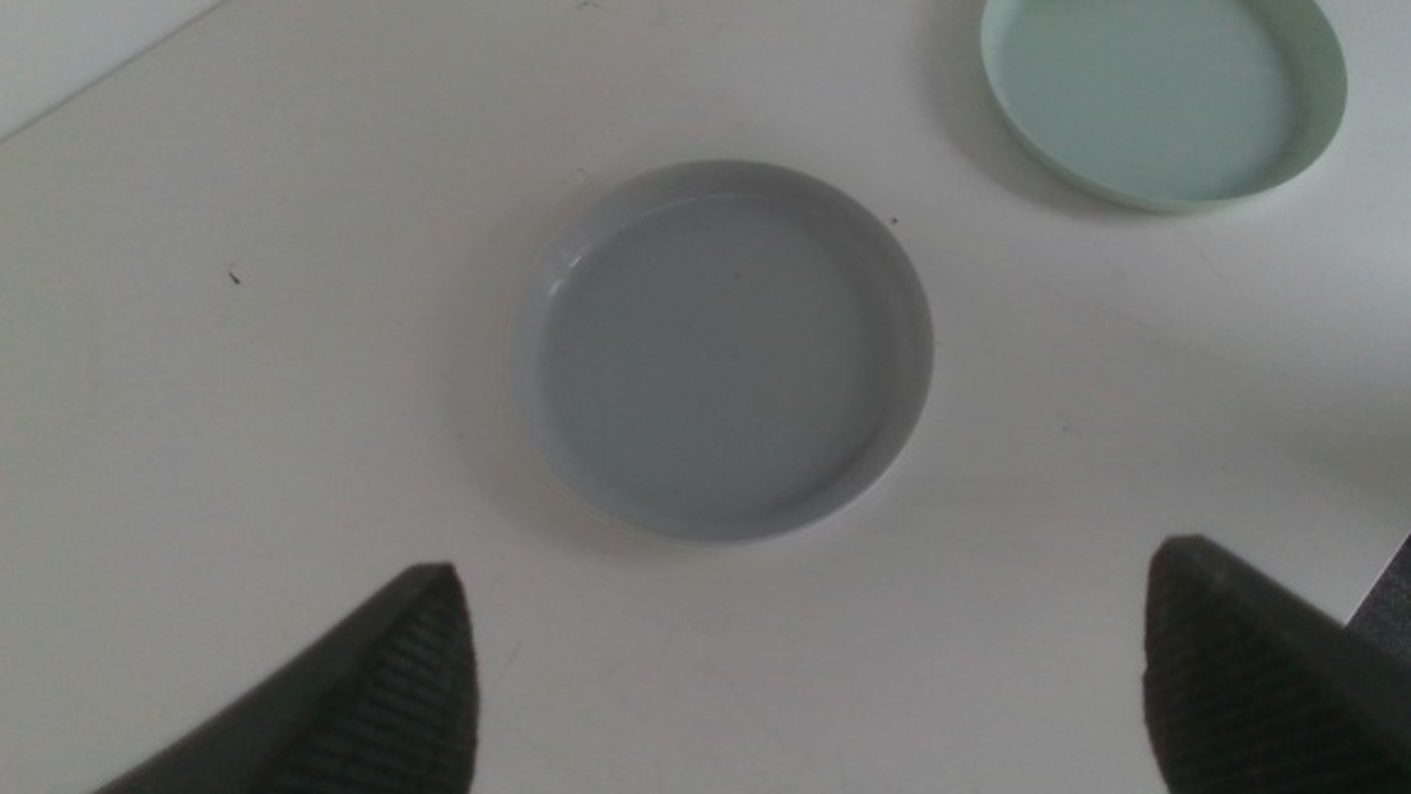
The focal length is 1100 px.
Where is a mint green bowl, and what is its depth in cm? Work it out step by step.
Location: (1163, 59)
Edges: (982, 21), (1344, 112)
Span in pixels = √((1344 − 982)² + (112 − 21)²) = 373 px
Actual span ≈ 19.5 cm
Distance from the camera = focal length × actual span ÷ span in pixels = 1100 × 19.5 ÷ 373 = 57.5 cm
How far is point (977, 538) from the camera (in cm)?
47.6
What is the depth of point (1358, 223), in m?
0.562
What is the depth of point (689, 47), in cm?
61.9
